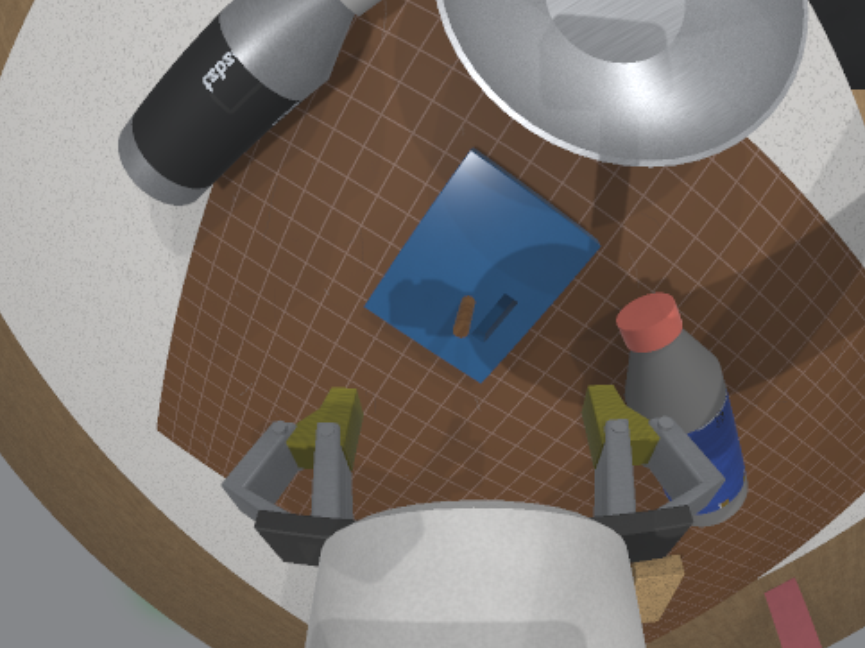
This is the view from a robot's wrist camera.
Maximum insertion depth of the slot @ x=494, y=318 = 0.4 inches
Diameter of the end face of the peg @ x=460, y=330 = 0.3 inches
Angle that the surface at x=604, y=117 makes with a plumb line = 50 deg
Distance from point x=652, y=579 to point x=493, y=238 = 11.9 inches
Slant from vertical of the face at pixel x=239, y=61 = 75 deg
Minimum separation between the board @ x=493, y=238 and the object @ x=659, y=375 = 1.1 inches
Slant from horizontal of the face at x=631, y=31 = 0 deg
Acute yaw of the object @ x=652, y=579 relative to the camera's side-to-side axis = 86 deg
